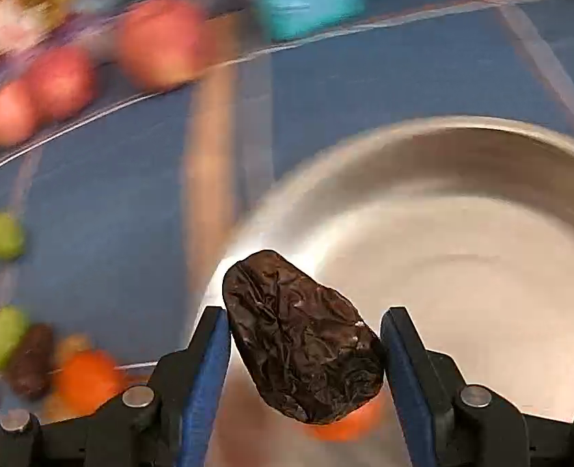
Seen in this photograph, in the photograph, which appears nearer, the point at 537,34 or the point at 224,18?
the point at 537,34

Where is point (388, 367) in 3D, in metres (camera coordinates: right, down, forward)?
(0.027, 0.036, 0.107)

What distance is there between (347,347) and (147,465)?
60 mm

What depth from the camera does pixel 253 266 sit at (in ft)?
0.420

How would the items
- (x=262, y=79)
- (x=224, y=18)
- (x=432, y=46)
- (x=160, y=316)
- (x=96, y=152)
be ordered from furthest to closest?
(x=224, y=18) > (x=96, y=152) > (x=262, y=79) > (x=432, y=46) > (x=160, y=316)

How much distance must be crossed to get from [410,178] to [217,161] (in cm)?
12.3

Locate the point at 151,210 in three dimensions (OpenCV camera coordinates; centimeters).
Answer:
(-9.0, -1.5, 26.8)

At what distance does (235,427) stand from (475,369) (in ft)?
0.366

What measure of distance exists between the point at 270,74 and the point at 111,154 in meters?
0.141

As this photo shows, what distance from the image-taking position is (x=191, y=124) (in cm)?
29.1

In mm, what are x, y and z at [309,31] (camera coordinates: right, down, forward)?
(17, -159, 304)

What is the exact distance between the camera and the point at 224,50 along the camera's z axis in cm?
32.9

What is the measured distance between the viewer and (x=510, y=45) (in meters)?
0.239

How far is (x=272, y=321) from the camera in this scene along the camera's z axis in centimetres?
11.7

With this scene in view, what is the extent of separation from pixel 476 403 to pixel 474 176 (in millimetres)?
152

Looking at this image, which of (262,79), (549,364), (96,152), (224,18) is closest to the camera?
(549,364)

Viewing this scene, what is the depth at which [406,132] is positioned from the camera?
19.8cm

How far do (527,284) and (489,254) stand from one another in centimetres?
2.5

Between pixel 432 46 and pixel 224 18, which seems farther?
pixel 224 18

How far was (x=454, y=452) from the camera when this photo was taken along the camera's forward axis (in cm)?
6.7

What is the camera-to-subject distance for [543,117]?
0.207 m

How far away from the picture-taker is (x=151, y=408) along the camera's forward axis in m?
0.075

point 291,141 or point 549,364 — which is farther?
point 291,141
